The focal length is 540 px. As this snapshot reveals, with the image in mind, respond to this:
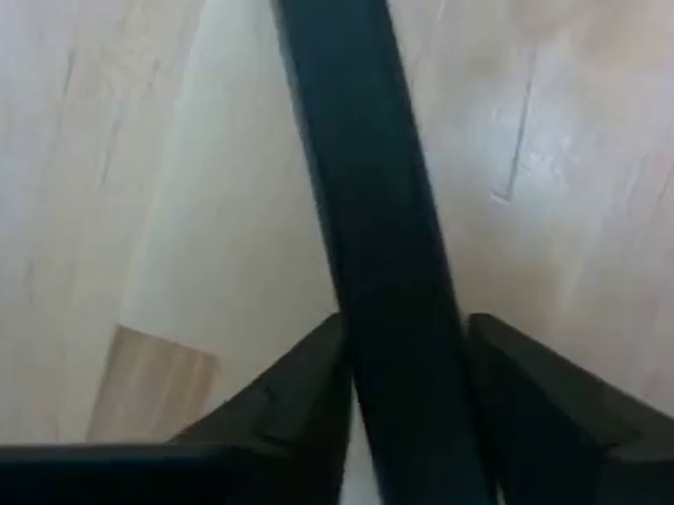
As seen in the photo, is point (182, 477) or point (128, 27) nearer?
point (182, 477)

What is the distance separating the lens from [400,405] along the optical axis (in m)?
0.092

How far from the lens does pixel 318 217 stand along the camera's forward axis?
9.8 centimetres

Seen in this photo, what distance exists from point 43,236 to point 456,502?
0.089 metres

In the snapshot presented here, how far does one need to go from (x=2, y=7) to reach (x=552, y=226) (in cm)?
10.6

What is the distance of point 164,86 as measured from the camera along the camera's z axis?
96 mm

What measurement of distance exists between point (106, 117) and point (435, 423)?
79mm

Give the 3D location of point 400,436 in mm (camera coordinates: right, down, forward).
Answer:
(11, 32, 92)

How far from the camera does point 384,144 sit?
88 mm

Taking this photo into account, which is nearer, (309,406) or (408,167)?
(309,406)

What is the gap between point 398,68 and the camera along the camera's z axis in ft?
0.290

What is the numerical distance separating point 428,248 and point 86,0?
74 millimetres

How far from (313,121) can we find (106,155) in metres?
0.039

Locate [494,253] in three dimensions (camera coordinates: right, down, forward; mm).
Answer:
(29, 0, 98)

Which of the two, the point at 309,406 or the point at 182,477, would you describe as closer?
the point at 182,477

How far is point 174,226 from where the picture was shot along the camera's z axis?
10.0 centimetres

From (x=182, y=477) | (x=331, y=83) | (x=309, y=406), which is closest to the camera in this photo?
(x=182, y=477)

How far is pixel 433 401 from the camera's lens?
0.091m

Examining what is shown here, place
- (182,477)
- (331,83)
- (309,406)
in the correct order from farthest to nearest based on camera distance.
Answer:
1. (331,83)
2. (309,406)
3. (182,477)

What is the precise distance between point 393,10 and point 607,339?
0.073 metres

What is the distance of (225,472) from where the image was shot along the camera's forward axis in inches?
1.46

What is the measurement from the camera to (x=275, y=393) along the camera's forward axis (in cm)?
7.2

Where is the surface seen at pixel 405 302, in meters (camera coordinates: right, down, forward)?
(0.012, 0.009, 0.090)
